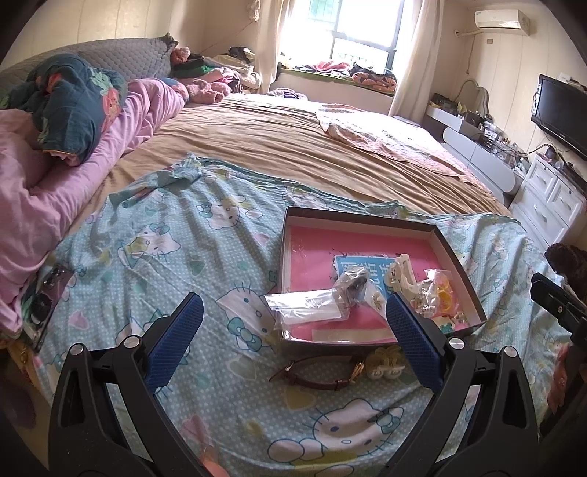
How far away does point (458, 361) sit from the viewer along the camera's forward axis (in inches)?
2.05

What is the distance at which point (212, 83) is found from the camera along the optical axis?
1343 millimetres

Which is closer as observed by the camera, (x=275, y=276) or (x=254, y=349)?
(x=254, y=349)

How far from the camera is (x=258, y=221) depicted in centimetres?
38.2

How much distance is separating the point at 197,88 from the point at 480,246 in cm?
170.3

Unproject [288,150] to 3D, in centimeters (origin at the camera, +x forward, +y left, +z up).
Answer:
(65.8, 1.4, 25.5)

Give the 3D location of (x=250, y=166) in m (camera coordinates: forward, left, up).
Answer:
(0.555, 0.110, 0.175)

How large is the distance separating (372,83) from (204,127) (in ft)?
7.965

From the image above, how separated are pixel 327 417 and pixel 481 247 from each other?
0.499m

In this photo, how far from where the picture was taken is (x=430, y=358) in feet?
0.203

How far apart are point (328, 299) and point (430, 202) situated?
1.562ft

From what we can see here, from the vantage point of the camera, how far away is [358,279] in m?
0.272

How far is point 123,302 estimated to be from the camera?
22.1 centimetres

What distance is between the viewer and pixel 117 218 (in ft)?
1.081

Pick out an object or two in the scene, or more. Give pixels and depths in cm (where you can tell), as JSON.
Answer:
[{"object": "brown strap watch", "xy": [316, 378], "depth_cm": 20.2}, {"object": "blue cartoon-print sheet", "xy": [165, 257], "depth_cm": 29.7}, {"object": "jewelry box", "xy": [460, 270], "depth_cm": 30.7}, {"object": "clear plastic bag", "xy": [308, 306]}]

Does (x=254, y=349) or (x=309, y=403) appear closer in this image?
(x=309, y=403)

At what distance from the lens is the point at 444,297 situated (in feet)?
0.914

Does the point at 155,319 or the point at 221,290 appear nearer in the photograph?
the point at 155,319
